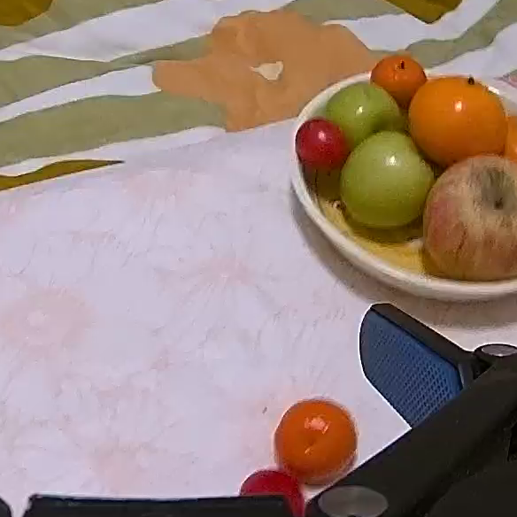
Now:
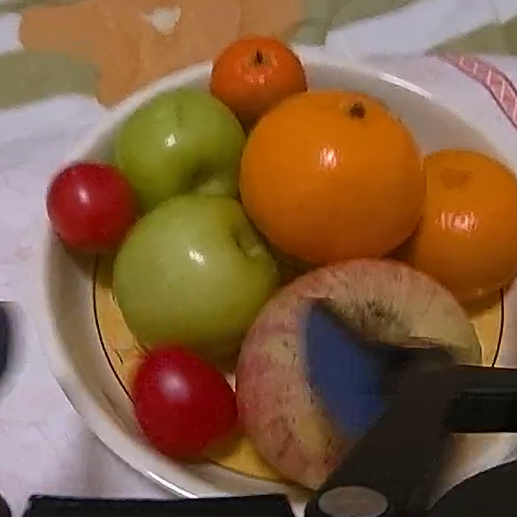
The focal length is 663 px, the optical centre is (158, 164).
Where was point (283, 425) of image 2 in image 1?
[461, 227]
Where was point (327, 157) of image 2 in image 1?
[458, 105]
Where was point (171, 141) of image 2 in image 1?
[361, 109]
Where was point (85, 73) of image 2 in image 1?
[214, 110]
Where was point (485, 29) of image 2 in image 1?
out of view
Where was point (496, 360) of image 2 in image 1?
out of view
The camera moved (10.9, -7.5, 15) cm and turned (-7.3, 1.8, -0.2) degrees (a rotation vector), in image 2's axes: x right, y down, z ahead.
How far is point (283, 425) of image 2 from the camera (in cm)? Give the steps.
In image 1: (461, 227)
Lens distortion: too large to triangulate
Estimated depth ≈ 16.2 cm
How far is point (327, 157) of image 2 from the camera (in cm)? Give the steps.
In image 1: (458, 105)
Lens distortion: too large to triangulate
Estimated depth ≈ 19.4 cm
